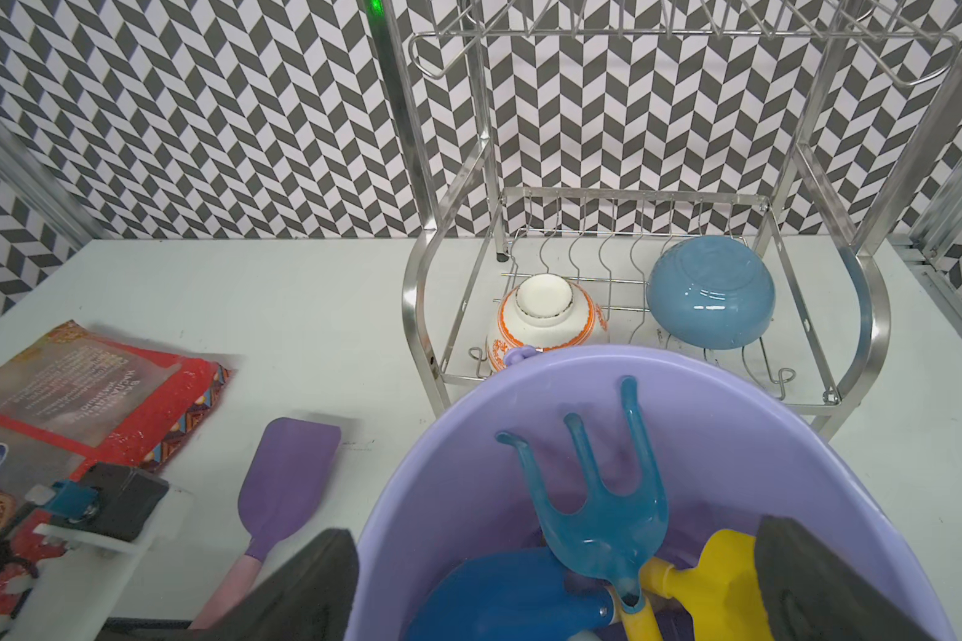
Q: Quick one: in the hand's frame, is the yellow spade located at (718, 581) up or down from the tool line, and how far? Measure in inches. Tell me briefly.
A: Shift 5.2 inches down.
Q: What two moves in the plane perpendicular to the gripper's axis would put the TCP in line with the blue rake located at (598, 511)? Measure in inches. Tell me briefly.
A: You'd move 1.5 inches right and 4.3 inches down.
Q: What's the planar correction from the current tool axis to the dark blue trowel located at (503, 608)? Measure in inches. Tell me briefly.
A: Move the gripper 0.5 inches left and 5.1 inches down.
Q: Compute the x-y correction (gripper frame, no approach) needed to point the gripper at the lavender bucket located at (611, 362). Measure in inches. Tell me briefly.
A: Shift 1.6 inches right and 1.1 inches down.
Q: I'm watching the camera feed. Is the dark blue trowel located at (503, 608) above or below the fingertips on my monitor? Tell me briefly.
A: In the image, the dark blue trowel located at (503, 608) is below the fingertips.
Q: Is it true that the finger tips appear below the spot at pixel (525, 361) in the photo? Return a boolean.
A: True.
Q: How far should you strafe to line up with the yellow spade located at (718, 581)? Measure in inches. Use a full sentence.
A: The left/right gap between the gripper fingers and the yellow spade located at (718, 581) measures 3.9 inches right.
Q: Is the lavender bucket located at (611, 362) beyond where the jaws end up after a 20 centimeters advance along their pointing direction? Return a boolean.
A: false
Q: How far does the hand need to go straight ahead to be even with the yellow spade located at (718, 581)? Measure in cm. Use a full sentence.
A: The approach-axis offset between the TCP and the yellow spade located at (718, 581) is 7.2 centimeters.
